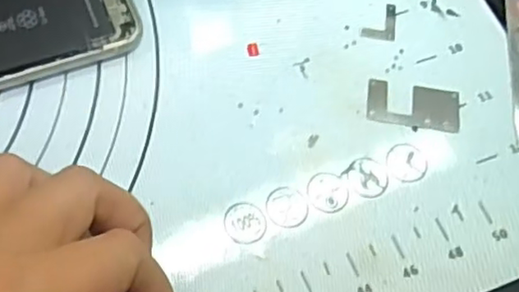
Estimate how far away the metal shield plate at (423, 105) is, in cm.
27.0
